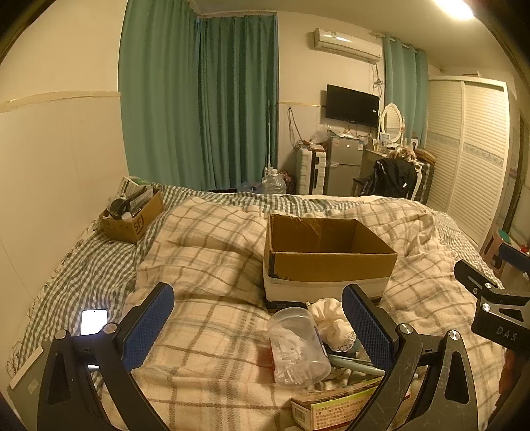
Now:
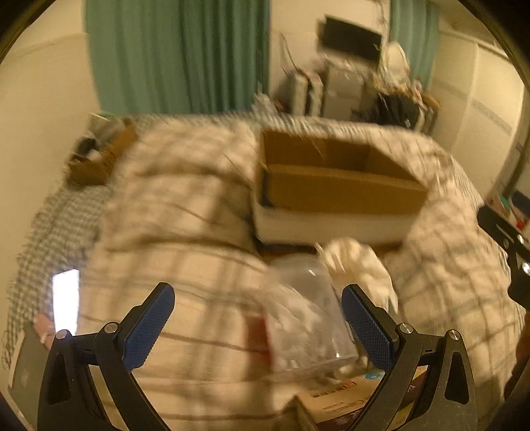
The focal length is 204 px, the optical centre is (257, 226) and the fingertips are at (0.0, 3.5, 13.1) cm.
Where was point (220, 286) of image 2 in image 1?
[240, 328]
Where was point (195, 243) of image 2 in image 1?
[221, 299]
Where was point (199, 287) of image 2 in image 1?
[226, 327]
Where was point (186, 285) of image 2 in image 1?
[216, 325]
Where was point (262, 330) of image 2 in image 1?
[269, 355]
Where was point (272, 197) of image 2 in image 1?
[276, 271]
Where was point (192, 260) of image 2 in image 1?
[219, 310]
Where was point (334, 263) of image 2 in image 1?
[318, 313]
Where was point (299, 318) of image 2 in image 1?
[292, 345]
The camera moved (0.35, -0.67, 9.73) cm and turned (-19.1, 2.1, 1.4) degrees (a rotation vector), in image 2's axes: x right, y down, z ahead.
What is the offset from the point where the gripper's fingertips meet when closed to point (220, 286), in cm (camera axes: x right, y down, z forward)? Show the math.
Match in image 1: (240, 328)
Lens distortion: too large to triangulate
Depth: about 17.4 cm
Right of the camera: about -3.2 cm
Down from the camera: about 5.3 cm
Offset = (right, down, depth) - fingertips = (-3.2, 5.3, 17.4) - (0.0, 3.5, 13.1) = (-3.2, 1.8, 4.3) cm
Would closing now pinch that exact spot? no
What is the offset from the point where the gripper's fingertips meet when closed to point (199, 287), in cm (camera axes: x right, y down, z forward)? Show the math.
Match in image 1: (226, 327)
Lens distortion: too large to triangulate
Depth: about 16.7 cm
Right of the camera: about -5.0 cm
Down from the camera: about 5.3 cm
Offset = (right, down, depth) - fingertips = (-5.0, 5.3, 16.7) - (0.0, 3.5, 13.1) = (-5.0, 1.8, 3.6) cm
Would closing now pinch that exact spot? no
